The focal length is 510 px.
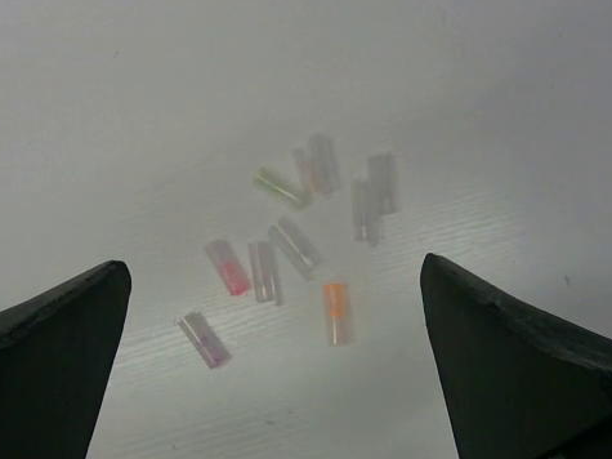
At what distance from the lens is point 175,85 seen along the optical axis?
1.259 feet

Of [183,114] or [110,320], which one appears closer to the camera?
[110,320]

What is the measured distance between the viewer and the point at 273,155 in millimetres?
360

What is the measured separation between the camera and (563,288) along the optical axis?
0.314 metres

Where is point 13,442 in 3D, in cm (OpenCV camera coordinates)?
(-5.2, 3.8, 8.9)

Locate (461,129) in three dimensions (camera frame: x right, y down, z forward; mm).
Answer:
(105, -68, 342)

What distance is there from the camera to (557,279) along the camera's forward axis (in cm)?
31.5

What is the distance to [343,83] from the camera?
0.362m

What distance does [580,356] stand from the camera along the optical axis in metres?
0.079

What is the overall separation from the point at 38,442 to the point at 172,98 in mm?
322

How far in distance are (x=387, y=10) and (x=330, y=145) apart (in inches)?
4.36

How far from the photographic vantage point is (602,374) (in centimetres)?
6.8

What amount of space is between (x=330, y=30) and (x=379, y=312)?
8.16 inches

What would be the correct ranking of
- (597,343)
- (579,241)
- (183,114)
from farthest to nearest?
(183,114) → (579,241) → (597,343)

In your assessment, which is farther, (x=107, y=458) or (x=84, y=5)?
(x=84, y=5)

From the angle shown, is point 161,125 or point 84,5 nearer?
point 161,125

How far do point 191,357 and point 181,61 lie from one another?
0.729ft

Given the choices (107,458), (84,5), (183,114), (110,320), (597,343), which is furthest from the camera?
(84,5)

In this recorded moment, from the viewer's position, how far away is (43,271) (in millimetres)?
372

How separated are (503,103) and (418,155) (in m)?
0.067

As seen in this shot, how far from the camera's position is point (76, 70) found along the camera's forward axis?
0.401 m

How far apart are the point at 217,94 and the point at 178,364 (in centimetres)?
19.5

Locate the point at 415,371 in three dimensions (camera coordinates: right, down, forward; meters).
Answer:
(0.067, 0.087, 0.318)
